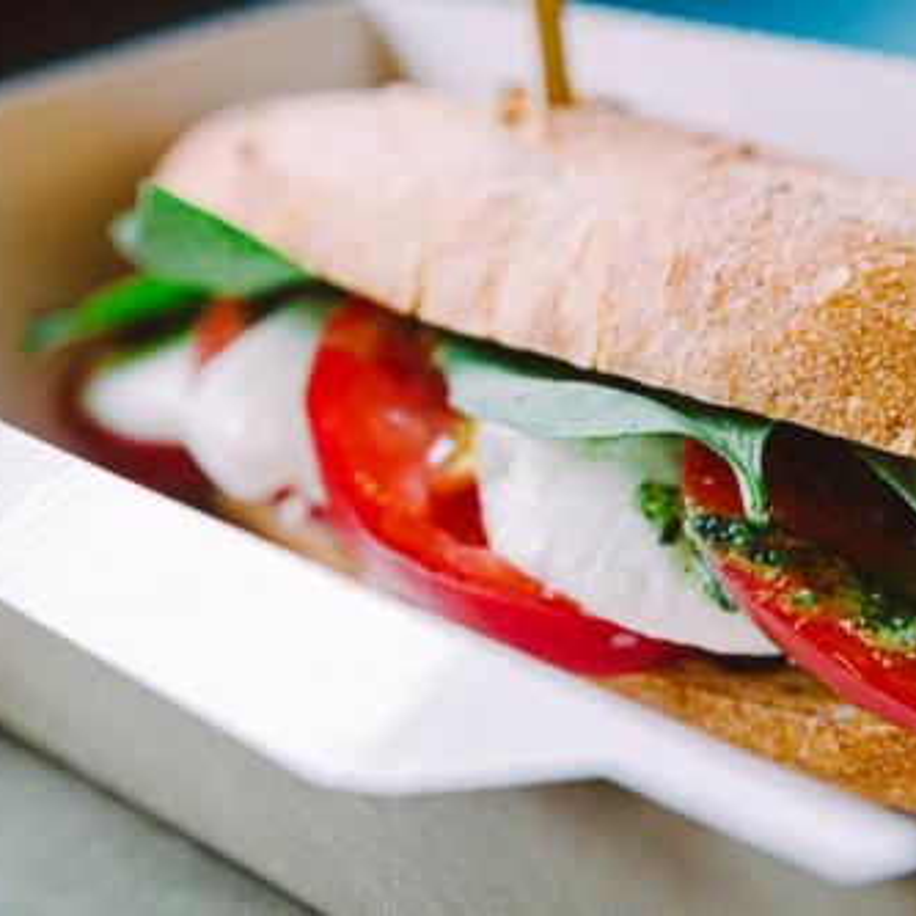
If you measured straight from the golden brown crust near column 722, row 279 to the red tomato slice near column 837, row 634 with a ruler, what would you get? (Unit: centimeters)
5.5 cm
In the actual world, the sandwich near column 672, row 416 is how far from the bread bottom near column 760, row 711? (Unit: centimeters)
4.2 cm
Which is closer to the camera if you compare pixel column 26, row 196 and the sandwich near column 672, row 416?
The sandwich near column 672, row 416
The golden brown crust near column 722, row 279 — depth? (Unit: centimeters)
32.3 cm
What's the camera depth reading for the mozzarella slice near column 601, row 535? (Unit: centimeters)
32.6 cm
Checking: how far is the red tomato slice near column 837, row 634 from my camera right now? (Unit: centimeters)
29.9 cm
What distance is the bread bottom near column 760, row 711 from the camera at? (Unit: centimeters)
32.2 cm
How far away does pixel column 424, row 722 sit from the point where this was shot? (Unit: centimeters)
24.3 cm
